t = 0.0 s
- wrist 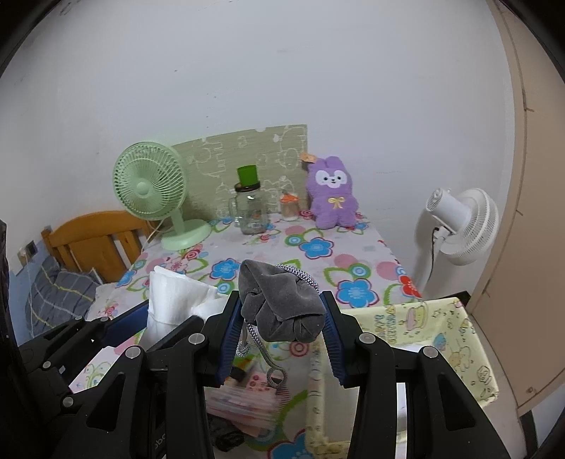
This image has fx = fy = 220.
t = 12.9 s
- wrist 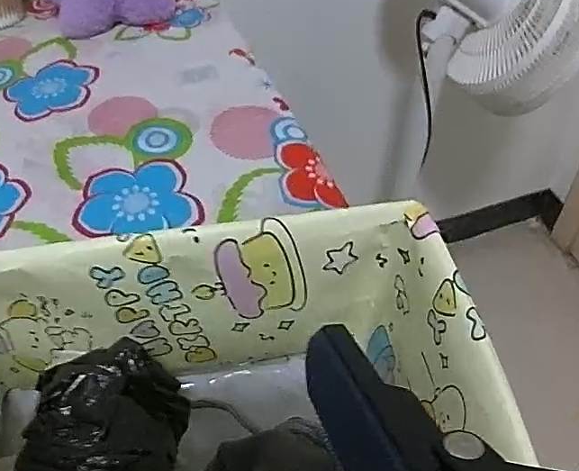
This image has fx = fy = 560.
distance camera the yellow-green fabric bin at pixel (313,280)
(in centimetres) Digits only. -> 20.9
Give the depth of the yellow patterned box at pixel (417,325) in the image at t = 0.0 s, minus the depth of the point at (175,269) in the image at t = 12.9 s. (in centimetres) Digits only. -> 3.1
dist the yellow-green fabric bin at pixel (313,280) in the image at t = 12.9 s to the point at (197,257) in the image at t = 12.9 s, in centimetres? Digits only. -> 4.6
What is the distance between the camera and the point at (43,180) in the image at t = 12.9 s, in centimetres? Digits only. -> 34.3
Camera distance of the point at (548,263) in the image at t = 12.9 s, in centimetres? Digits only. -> 128.7
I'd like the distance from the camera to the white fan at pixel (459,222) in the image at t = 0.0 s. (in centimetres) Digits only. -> 53.2
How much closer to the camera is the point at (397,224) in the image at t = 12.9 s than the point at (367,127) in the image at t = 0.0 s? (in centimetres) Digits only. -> 37.3
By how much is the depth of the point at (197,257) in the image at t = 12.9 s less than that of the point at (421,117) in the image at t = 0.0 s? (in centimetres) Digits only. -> 34.6
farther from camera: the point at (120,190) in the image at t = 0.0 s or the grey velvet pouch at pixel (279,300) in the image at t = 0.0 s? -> point at (120,190) in the image at t = 0.0 s
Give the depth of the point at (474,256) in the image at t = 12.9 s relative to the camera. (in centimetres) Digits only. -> 129.3
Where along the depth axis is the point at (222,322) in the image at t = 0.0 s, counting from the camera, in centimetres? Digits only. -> 8.8
